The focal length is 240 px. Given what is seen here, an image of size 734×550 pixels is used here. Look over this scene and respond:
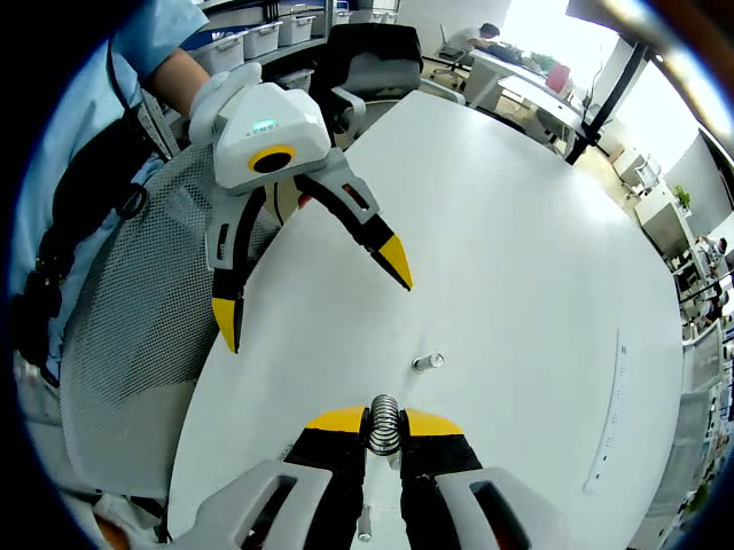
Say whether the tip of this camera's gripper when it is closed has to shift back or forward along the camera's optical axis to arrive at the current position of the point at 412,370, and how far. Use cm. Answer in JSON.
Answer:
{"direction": "forward", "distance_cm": 11.4}

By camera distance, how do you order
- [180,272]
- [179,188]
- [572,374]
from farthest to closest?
[572,374]
[180,272]
[179,188]

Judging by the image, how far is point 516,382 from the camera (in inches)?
9.50

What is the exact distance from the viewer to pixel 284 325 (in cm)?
24.3

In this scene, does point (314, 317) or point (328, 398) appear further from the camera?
point (314, 317)

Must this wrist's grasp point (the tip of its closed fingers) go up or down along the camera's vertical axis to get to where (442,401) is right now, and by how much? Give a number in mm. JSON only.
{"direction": "down", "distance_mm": 52}

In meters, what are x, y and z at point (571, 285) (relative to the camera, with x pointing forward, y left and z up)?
(0.298, -0.310, 0.010)

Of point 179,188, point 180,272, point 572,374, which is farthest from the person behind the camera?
point 572,374

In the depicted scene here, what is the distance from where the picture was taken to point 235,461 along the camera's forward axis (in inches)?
7.20

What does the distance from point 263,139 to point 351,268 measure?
187 mm

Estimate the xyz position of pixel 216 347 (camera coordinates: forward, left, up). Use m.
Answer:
(0.224, 0.179, -0.062)

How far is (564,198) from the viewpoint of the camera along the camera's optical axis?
1.240ft

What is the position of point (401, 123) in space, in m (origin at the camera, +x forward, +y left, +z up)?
(0.395, -0.049, 0.333)

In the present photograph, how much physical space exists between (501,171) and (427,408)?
1.369ft

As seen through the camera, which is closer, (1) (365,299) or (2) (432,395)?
(2) (432,395)

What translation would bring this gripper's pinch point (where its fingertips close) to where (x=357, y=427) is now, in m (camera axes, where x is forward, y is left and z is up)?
(-0.044, 0.011, 0.011)

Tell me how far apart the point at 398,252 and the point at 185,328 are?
26.0cm

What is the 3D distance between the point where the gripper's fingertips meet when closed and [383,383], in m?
0.11

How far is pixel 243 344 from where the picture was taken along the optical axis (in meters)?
0.23

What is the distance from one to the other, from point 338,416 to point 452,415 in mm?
185

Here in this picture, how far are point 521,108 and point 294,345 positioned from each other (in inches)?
157.59

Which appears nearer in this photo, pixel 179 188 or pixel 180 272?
pixel 179 188

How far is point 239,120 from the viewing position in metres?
0.09

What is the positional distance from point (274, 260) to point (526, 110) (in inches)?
148.86

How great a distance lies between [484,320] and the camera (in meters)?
0.27

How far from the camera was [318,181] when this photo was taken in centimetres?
16.2

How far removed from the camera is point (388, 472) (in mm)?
199
